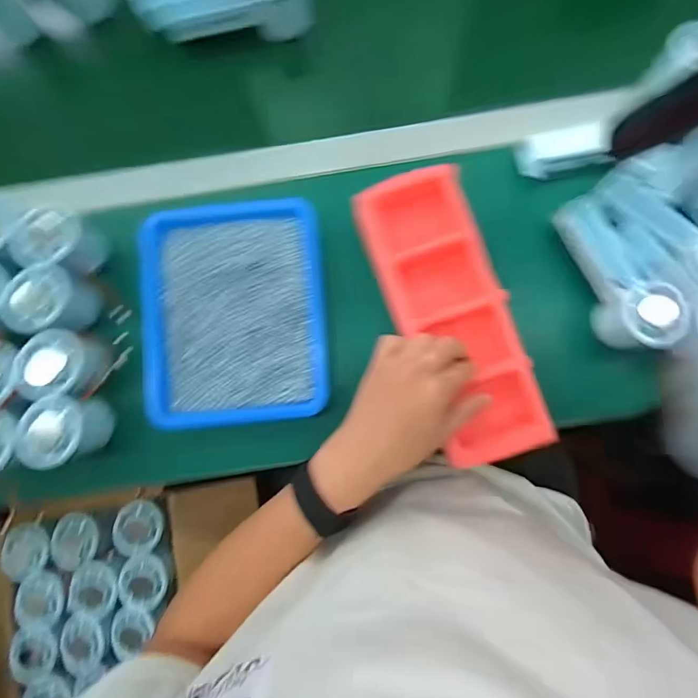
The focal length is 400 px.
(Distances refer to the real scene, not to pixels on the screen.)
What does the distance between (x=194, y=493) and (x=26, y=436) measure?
0.20 meters

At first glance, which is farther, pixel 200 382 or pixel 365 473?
pixel 200 382

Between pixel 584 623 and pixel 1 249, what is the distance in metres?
0.52

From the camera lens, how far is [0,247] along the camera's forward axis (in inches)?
14.87

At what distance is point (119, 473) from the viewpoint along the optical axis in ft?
1.77

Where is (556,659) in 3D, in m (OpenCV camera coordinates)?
(0.099, 0.148, 0.195)

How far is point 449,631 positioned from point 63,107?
2.374 feet

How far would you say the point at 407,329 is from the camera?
0.39m

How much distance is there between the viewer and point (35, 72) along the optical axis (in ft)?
1.62

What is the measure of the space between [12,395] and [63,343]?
66 millimetres

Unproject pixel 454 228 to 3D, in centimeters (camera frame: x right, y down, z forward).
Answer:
(10.0, -11.3, 37.7)

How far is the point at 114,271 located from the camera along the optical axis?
0.45 m

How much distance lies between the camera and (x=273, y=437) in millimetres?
547

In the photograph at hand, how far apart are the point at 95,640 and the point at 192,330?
1.246 feet

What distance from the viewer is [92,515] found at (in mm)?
500

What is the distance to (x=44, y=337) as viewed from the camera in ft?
1.19

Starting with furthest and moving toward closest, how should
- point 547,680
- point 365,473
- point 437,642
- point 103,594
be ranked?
point 103,594, point 365,473, point 437,642, point 547,680

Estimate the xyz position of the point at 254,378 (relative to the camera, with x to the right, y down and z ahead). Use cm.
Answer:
(-9.3, 2.9, 40.4)

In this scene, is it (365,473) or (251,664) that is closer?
(251,664)

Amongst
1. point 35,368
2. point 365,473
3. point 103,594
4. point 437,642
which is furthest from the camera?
point 103,594

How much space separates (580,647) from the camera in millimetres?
199

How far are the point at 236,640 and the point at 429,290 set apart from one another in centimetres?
30.6

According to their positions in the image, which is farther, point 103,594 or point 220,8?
point 103,594
